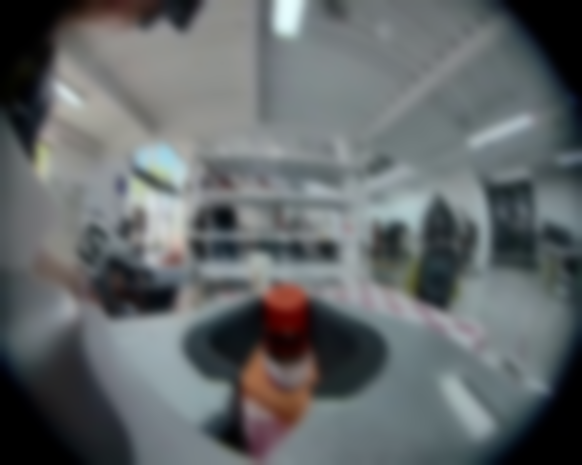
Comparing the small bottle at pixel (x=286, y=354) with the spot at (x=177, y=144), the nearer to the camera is the small bottle at pixel (x=286, y=354).
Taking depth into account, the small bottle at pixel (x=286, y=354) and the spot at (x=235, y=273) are 1.32 m apart.
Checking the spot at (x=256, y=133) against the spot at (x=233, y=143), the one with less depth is the spot at (x=256, y=133).
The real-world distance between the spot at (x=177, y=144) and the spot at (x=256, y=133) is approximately 5.44 m.
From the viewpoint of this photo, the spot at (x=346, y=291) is 0.59 m away.
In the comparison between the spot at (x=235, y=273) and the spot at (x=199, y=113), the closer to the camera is the spot at (x=235, y=273).
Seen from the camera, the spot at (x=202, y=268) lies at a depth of 1.30 m.
